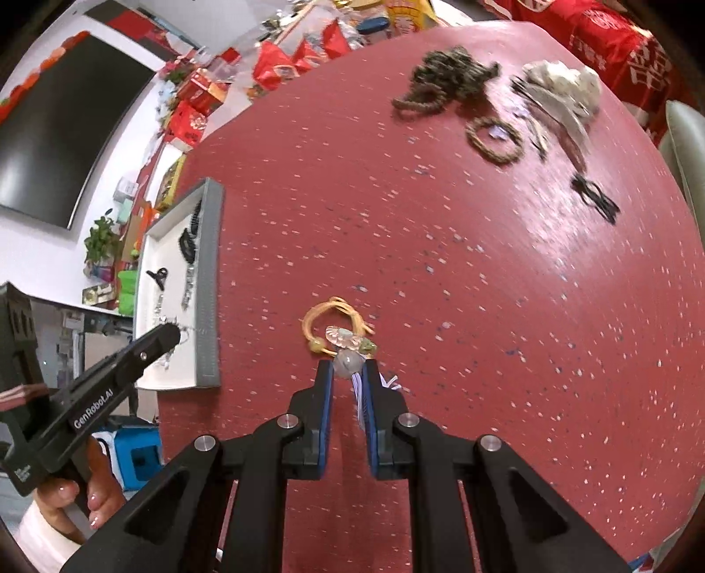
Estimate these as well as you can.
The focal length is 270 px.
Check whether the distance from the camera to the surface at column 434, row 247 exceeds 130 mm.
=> Yes.
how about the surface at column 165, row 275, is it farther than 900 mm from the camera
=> No.
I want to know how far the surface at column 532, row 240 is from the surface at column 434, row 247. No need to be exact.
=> 82 mm.
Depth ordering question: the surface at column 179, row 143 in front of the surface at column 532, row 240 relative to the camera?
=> No.
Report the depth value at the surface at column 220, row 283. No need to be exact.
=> 313 mm.
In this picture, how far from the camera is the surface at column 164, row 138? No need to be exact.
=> 1459 mm.
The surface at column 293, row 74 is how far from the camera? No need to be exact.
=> 524 mm.
